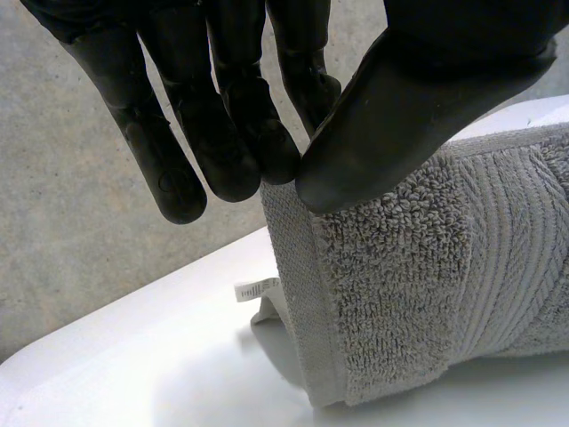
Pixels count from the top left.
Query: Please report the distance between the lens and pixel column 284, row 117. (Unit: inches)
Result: approximately 25.9 in
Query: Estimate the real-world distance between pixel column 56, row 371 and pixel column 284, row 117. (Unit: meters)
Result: approximately 0.522 m
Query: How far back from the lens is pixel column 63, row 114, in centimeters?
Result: approximately 50.5 cm
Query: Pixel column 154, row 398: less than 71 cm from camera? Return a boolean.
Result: true
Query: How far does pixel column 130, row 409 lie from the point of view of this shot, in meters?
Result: approximately 0.308 m
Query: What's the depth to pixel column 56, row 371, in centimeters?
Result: approximately 41.6 cm
